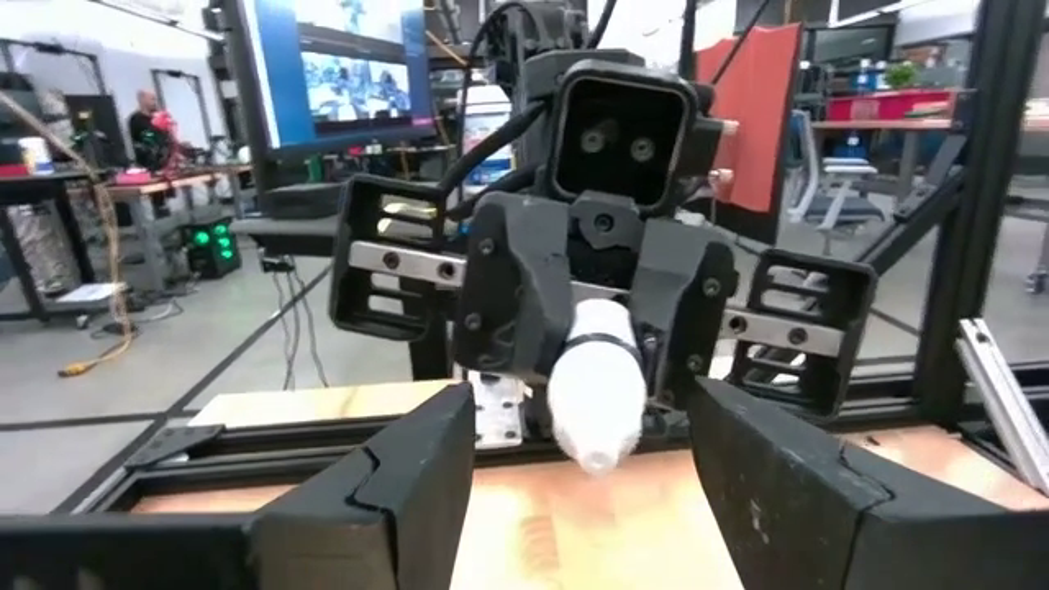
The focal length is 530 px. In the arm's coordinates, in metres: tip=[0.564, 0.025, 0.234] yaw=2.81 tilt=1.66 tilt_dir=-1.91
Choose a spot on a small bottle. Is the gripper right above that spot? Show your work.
Small bottle: pixel (595, 387)
Going straight down, the gripper lands at: (578, 392)
Gap right in the image ≈ 0.002 m
Gap up in the image ≈ -0.016 m
Image right, in the arm's axes = (cos(yaw), sin(yaw)) = (cos(2.81), sin(2.81)) = (-0.946, 0.326)
Image up, in the arm's axes = (-sin(yaw), cos(yaw)) = (-0.326, -0.946)
Move = gap right · image right + gap up · image up = 0.002 · (-0.946, 0.326) + (-0.016) · (-0.326, -0.946) = (0.003, 0.016) m
Target = tip + move = (0.564, 0.025) + (0.003, 0.016) = (0.567, 0.041) m
Length of the move = √(0.003² + 0.016²) = 0.016 m
Lined up (within 0.02 m)? 0.016 < 0.02, so yes
